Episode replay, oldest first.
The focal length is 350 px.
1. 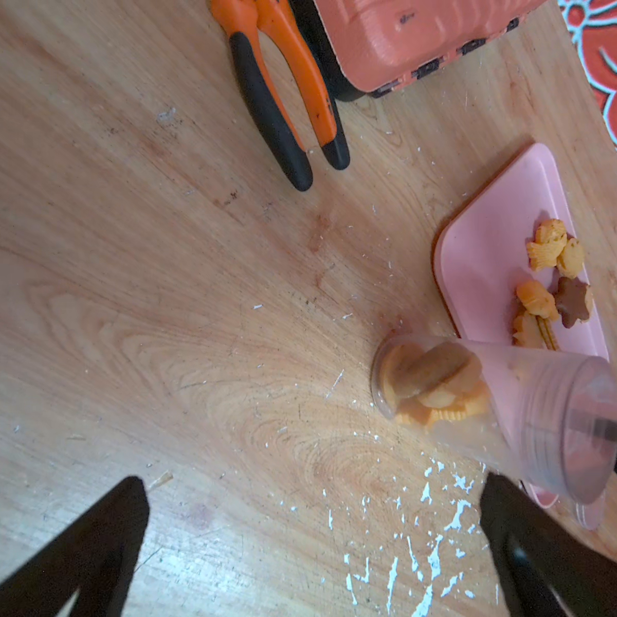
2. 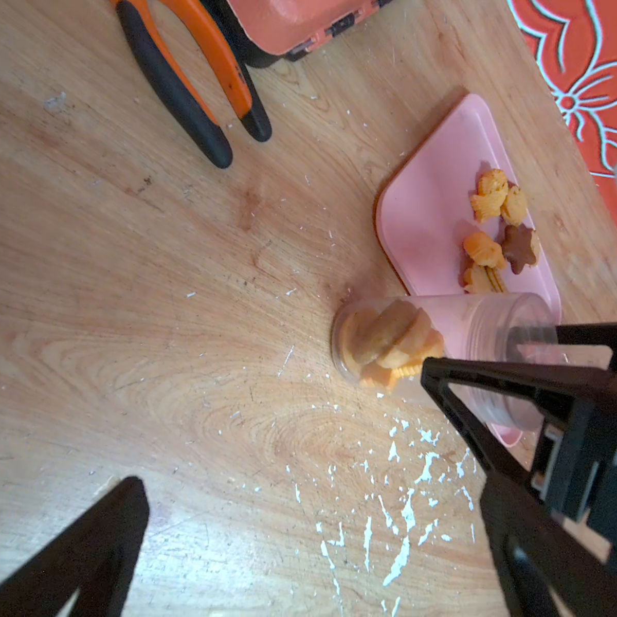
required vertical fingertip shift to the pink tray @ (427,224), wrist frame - 0.001 meters up
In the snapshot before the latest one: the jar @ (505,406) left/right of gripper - right
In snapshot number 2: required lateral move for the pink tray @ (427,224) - right
